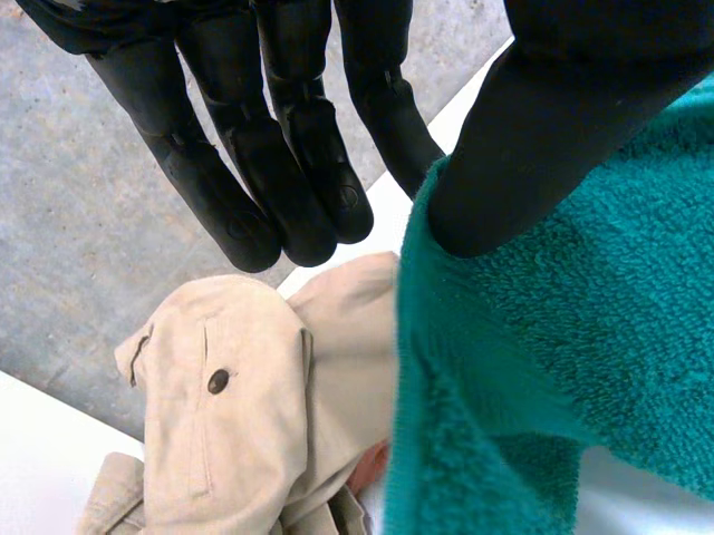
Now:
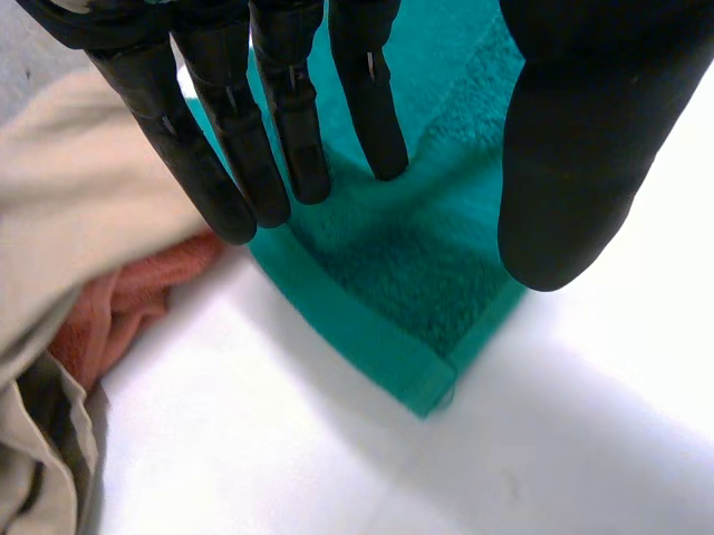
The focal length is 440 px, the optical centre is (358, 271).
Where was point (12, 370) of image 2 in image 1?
[327, 494]
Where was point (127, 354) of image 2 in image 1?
[384, 477]
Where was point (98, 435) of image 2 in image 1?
out of view
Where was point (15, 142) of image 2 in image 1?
[328, 307]
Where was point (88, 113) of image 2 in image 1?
[379, 285]
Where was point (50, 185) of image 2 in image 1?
[356, 346]
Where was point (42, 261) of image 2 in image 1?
[356, 412]
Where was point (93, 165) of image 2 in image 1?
[386, 331]
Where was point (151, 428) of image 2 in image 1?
out of view
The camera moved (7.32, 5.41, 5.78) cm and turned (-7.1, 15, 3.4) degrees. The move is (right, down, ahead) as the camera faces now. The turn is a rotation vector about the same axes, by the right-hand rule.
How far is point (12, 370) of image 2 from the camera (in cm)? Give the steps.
In image 1: (327, 494)
Lens distortion: small
Corrected for the turn = (327, 494) rotated by (7.1, -15, -3.4) degrees = (223, 443)
Shift in x = 223 - 12 = 211 px
Pixels from centre = 223 - 358 = -135 px
Depth = (focal length * move right - pixels from centre * move ahead) / shift = (440 * 7.32 - (-135) * 5.78) / 211 = (3220.8 - (-780.3)) / 211 = 4001.1 / 211 = 19.0 cm
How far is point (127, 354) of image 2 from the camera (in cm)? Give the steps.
In image 1: (384, 477)
Lens distortion: small
Corrected for the turn = (384, 477) rotated by (7.1, -15, -3.4) degrees = (279, 418)
Shift in x = 279 - 127 = 152 px
Pixels from centre = 279 - 358 = -79 px
Depth = (focal length * move right - pixels from centre * move ahead) / shift = (440 * 7.32 - (-79) * 5.78) / 152 = (3220.8 - (-456.62)) / 152 = 3677.42 / 152 = 24.2 cm
